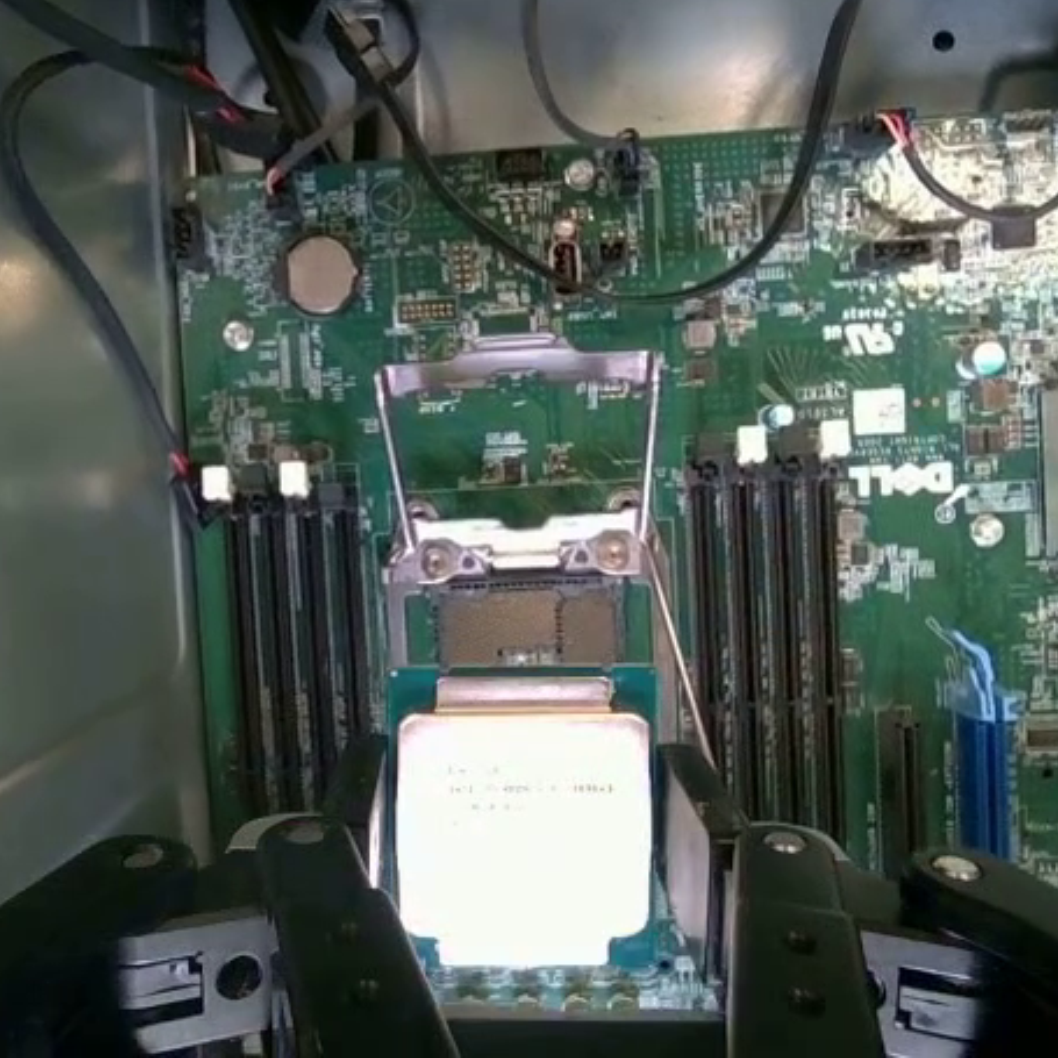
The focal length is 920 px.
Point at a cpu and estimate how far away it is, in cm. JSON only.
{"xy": [524, 826], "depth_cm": 13.6}
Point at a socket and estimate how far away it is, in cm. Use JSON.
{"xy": [515, 624], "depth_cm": 24.4}
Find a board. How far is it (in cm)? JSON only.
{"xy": [805, 291], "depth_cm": 24.0}
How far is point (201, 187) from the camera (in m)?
0.251
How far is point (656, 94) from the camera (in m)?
0.254
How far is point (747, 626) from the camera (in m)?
0.242
